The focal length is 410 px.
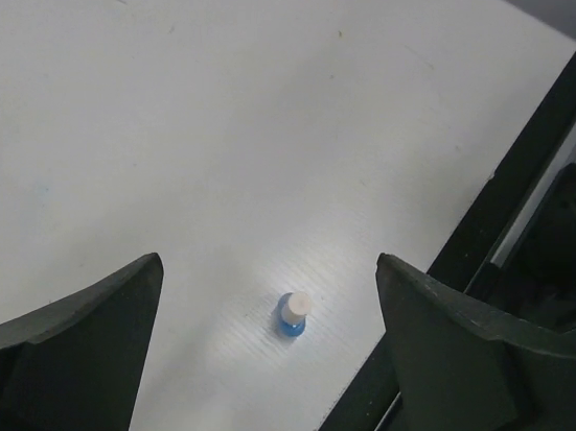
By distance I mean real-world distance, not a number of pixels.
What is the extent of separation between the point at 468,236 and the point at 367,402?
0.548 feet

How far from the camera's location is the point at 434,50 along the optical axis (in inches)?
17.33

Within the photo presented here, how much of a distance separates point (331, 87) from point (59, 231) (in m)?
0.287

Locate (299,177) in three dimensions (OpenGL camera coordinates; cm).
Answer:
(1.0, 3.4, -37.4)

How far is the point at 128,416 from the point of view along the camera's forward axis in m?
0.116

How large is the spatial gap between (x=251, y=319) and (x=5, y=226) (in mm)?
223

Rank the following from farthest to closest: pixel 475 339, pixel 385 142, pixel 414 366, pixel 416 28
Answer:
pixel 416 28 → pixel 385 142 → pixel 414 366 → pixel 475 339

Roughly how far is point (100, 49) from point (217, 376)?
1.107 feet

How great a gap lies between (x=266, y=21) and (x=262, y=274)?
276 mm

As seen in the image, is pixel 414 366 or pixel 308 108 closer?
pixel 414 366

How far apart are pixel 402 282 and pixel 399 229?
25.0 cm

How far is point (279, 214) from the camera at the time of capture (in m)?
0.360

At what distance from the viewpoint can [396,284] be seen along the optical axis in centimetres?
12.8

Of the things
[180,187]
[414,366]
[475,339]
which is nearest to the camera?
[475,339]

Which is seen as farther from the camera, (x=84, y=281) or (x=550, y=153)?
(x=550, y=153)

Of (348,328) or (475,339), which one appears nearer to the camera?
(475,339)

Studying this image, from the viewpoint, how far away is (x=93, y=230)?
0.341m

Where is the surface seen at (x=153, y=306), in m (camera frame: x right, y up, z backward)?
(-0.047, -0.032, -0.141)

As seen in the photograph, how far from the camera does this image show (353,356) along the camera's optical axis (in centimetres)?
32.2

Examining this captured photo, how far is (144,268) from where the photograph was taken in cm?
13.1

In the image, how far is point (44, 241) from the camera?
0.334 m

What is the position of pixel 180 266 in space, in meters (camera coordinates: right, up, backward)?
(-0.089, -0.042, -0.336)

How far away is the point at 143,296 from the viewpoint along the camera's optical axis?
13.0 centimetres
